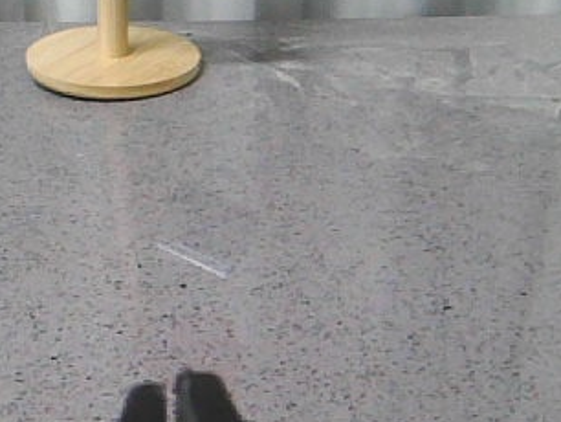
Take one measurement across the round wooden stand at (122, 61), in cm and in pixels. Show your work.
Actual span ≈ 12.4 cm
Opposite edges: (26, 61), (200, 61)
Span in pixels = 200 - 26 = 174 px
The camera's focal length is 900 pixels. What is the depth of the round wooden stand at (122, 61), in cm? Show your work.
Depth = focal length * actual span / span in pixels = 900 * 12.4 / 174 = 64.1 cm
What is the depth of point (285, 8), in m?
0.80
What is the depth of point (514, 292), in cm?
39.9
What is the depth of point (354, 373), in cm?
35.0
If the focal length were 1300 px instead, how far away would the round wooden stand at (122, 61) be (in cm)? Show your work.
Depth = focal length * actual span / span in pixels = 1300 * 12.4 / 174 = 92.6 cm
